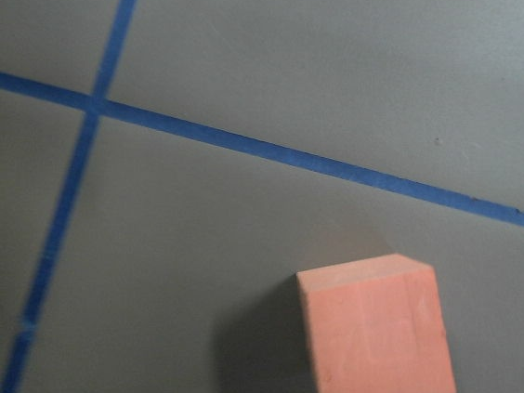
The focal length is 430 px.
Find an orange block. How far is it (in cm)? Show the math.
Position in the image: (373, 311)
Edge pixels: (309, 344), (442, 320)
Size in the image = sqrt((442 - 309)^2 + (344 - 320)^2) = 135 px
Actual size: about 6.4 cm
Distance = focal length * actual size / size in the image = 430 * 6.4 / 135 = 20.4 cm
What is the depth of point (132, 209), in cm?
25.3
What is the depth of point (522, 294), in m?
0.263
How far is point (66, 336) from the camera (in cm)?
24.6
